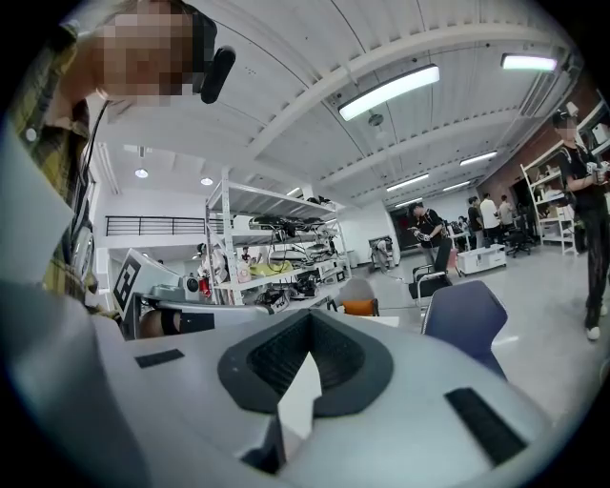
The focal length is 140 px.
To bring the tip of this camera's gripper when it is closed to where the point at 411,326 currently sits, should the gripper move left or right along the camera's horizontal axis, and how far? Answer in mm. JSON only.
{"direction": "right", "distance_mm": 1274}

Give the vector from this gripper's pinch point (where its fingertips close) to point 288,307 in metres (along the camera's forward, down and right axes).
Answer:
(1.318, 0.672, -0.226)

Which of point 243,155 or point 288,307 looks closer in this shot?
point 288,307

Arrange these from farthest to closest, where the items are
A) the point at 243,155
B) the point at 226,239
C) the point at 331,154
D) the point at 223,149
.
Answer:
the point at 331,154 → the point at 243,155 → the point at 223,149 → the point at 226,239

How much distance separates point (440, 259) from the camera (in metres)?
1.429

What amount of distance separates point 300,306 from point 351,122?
2.607 metres

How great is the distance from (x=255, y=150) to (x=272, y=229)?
4.328ft

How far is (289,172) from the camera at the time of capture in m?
2.606

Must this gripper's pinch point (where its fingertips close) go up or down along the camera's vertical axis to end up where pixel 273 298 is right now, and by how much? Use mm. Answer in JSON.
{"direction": "down", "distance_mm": 613}

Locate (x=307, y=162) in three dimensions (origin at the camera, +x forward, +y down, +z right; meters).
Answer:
(2.690, -1.530, -0.062)

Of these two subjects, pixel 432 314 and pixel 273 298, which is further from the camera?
pixel 273 298

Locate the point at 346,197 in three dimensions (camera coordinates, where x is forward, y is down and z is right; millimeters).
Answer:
(4804, -1421, 1245)

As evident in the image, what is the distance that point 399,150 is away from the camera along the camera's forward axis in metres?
2.318

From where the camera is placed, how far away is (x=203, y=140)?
141.4cm

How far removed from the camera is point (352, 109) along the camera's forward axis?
121.4 centimetres

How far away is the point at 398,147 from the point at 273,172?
2503 millimetres

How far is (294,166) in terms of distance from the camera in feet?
8.953

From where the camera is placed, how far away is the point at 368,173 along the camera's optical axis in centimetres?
351.9

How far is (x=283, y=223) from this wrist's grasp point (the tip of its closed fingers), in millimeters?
1456

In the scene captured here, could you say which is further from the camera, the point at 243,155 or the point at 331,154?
the point at 331,154

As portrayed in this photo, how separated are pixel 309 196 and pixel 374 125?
1897mm

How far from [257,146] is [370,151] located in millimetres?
2174

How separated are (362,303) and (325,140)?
8.062 feet

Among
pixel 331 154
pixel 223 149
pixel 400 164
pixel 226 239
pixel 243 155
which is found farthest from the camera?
pixel 400 164

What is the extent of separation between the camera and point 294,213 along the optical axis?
2317mm

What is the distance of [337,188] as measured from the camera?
4.166 metres

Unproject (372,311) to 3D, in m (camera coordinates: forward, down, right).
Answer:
(1.266, 0.713, 0.606)
